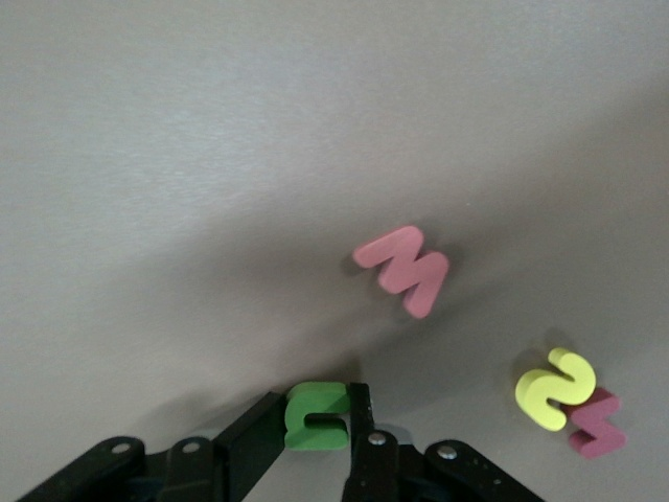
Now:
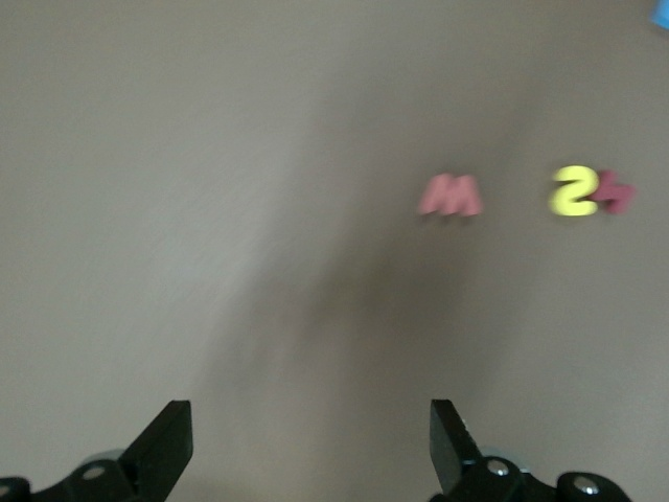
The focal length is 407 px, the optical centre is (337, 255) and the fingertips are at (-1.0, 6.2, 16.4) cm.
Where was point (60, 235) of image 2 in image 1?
out of view
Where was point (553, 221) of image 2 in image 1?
[504, 403]
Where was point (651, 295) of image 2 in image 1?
out of view
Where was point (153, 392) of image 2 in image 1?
out of view
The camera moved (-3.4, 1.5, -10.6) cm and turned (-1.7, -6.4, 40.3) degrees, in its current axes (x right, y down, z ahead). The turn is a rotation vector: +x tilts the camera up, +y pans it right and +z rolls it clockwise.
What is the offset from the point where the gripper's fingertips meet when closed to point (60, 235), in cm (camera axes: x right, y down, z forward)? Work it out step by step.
Same point in image 1: out of view, so can't triangulate
Estimated depth ≈ 23.6 cm
Right of the camera ≈ -16.3 cm
Down from the camera ≈ -1.2 cm
From the fingertips = (right, down, depth) − fingertips = (-16.3, -1.2, 23.6) − (-1.0, 6.2, 16.4) = (-15.3, -7.4, 7.2) cm
Between the fingers? no
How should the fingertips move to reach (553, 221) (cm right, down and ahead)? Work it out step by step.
Same point in image 1: (504, 403)
Lens distortion: small
With the camera's turn undone = (504, 403) rotated by (1.7, 6.4, -40.3) degrees = (612, 233)
Shift in x = 612 − 553 = 59 px
Pixels from centre = 612 − 337 = 275 px
Depth = (focal length × move right − pixels from centre × move ahead) / shift = (407 × (-3.4) − 275 × (-10.6)) / 59 = (-1383.8 − (-2915)) / 59 = 1531.2 / 59 = 26.0 cm
Right of the camera = (x − centre x) × depth / focal length = (553 − 337) × 26.0 / 407 = 13.8 cm
Down from the camera = (y − centre y) × depth / focal length = (221 − 255) × 26.0 / 407 = -2.2 cm
From the fingertips = (right, down, depth) − fingertips = (13.8, -2.2, 26.0) − (-1.0, 6.2, 16.4) = (14.8, -8.4, 9.6) cm
Between the fingers? no
